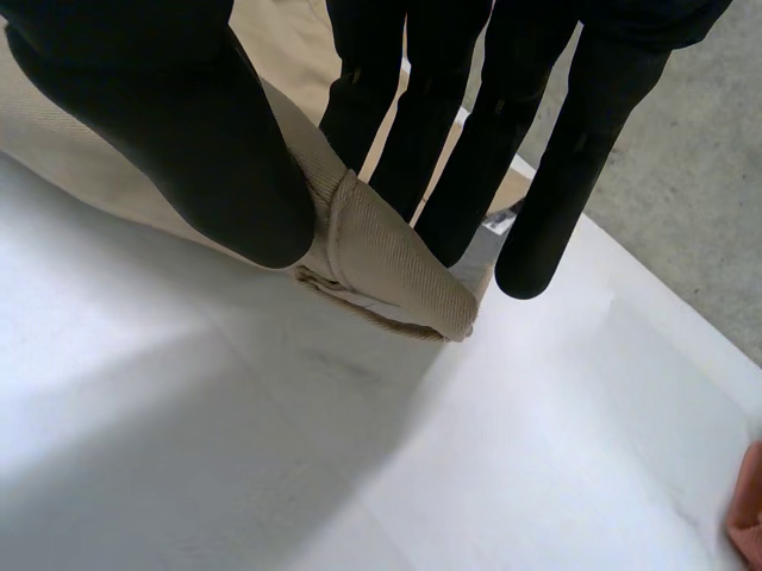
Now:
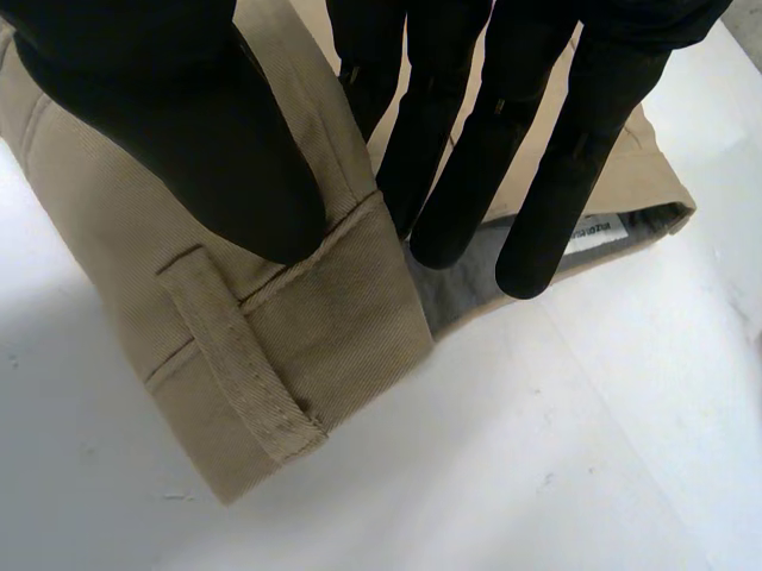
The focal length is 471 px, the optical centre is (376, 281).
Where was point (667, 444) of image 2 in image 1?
out of view
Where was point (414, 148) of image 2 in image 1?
moved
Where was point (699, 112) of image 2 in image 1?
[570, 282]
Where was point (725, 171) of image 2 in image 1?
[613, 340]
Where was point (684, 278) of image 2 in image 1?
[620, 498]
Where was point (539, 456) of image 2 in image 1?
out of view
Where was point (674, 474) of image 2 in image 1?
out of view
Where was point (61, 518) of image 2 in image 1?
out of view
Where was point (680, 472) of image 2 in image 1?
out of view
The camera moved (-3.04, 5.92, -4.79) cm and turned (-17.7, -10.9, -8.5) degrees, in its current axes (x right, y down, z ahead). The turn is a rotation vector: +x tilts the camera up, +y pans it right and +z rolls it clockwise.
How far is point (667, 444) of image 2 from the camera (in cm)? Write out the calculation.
Match in image 1: out of view, so can't triangulate
Depth ≈ 22.1 cm
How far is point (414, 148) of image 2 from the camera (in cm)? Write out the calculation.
Match in image 1: it moved, so can't triangulate
Depth ≈ 14.2 cm
